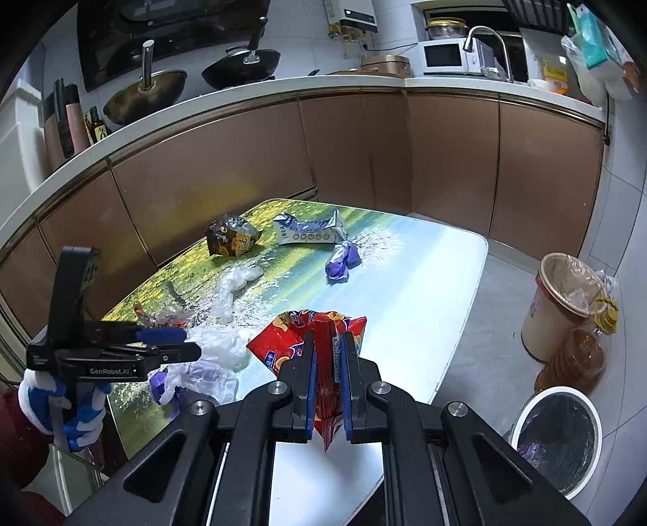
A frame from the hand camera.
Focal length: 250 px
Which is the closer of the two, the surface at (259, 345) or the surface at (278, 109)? The surface at (259, 345).
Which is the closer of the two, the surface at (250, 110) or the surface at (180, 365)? The surface at (180, 365).
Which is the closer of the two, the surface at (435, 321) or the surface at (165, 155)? The surface at (435, 321).
